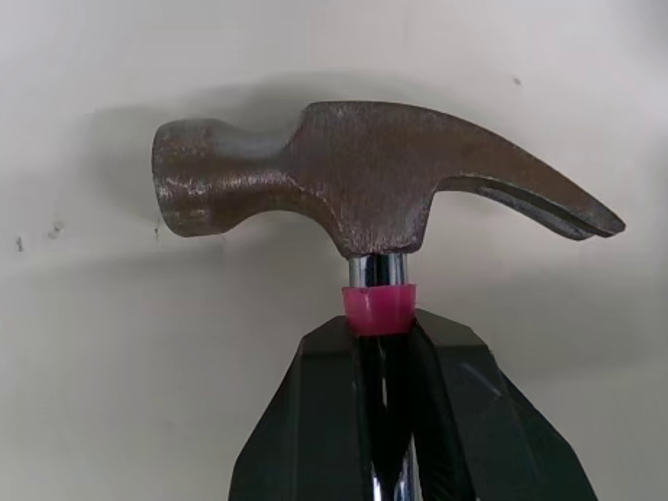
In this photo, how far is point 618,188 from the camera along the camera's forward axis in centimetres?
11.7

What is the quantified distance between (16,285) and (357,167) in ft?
0.232

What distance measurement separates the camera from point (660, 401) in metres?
0.113

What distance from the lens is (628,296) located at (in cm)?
11.5

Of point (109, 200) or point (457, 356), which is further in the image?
point (109, 200)

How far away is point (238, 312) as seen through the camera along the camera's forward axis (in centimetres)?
10.9

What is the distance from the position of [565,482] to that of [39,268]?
98mm

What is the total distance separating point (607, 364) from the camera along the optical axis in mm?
113

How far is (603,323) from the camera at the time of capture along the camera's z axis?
0.114 m

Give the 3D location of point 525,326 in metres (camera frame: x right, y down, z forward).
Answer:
(0.038, 0.015, 0.113)

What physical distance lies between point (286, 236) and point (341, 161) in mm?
26

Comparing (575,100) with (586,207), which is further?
(575,100)

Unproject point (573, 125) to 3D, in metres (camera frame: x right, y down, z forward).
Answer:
(0.049, -0.026, 0.118)

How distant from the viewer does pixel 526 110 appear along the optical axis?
0.118m

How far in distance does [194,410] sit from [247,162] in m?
0.048

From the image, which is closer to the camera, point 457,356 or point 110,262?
point 457,356

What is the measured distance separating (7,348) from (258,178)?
6.2 centimetres

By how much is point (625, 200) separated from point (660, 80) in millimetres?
27

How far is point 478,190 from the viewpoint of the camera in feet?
0.315

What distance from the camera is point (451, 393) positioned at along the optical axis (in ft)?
0.230

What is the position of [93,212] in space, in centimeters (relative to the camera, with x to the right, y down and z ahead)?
(-4.7, -0.7, 11.1)
